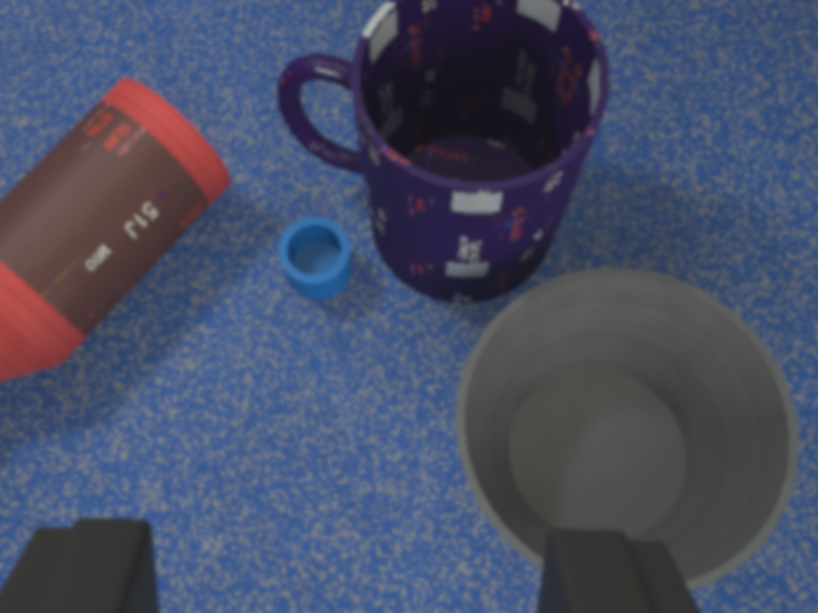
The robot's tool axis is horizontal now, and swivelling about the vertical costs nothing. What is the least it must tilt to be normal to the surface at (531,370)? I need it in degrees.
about 22 degrees

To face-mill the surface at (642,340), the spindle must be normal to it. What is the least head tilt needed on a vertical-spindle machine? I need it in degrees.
about 69 degrees

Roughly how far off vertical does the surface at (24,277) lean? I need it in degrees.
about 66 degrees

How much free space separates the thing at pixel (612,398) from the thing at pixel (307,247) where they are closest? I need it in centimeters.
about 8.0cm

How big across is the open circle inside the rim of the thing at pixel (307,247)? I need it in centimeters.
about 2.4cm

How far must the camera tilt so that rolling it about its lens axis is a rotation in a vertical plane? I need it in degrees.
about 71 degrees

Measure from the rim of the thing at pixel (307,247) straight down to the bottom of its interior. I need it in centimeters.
about 1.8cm

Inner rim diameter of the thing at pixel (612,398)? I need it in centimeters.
about 11.5cm

